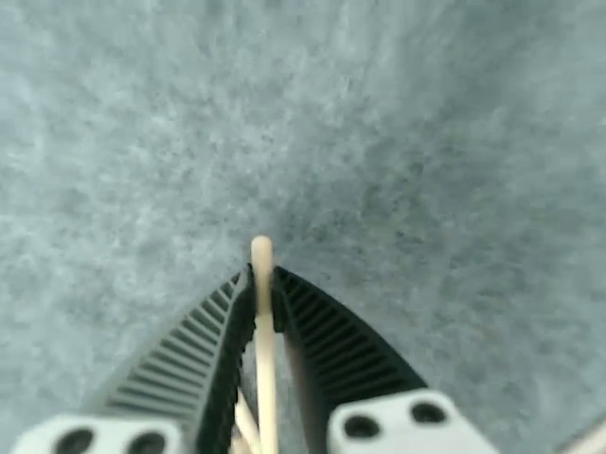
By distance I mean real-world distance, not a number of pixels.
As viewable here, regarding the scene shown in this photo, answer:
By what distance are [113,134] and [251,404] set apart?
0.10 meters

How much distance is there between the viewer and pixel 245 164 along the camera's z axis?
12.6 cm

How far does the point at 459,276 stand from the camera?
0.474ft

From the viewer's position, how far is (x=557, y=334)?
0.510ft

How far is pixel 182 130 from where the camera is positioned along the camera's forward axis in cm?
12.2

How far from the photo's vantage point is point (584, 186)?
0.14m

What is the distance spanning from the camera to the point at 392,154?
0.13 m

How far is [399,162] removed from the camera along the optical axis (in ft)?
0.43

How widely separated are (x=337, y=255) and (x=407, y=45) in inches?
2.57

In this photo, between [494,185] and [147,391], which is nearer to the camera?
[147,391]

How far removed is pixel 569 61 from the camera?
0.416 ft

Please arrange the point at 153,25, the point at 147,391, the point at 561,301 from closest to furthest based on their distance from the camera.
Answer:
the point at 147,391
the point at 153,25
the point at 561,301

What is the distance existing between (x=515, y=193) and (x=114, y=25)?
127 mm

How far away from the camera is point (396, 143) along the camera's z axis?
0.13 m

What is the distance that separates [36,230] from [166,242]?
0.04m

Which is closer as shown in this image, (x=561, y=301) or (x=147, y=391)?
(x=147, y=391)

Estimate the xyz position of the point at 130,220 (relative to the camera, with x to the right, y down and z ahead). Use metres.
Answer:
(-0.051, -0.002, 0.128)

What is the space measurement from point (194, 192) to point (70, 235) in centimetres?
3.9

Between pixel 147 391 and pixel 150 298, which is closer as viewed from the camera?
pixel 147 391

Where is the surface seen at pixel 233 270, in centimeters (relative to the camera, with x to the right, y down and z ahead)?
(-2.2, 1.4, 13.5)

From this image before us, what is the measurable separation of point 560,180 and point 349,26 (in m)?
0.08

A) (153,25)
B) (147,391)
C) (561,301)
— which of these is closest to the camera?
(147,391)

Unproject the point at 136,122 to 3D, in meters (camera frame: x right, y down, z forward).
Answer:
(-0.046, -0.029, 0.120)
